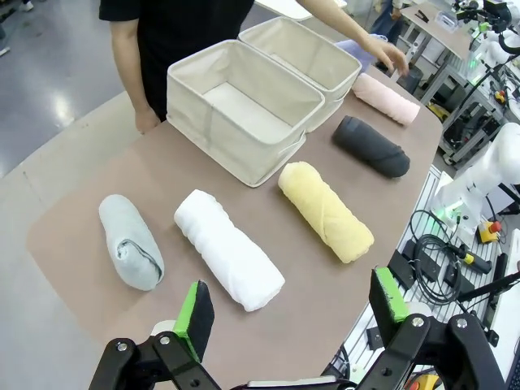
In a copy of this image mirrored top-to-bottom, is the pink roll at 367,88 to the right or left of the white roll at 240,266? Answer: right
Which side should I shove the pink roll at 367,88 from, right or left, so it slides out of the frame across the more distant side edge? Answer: right
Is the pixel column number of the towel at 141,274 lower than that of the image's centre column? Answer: yes
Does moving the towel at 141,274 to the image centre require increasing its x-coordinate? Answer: yes
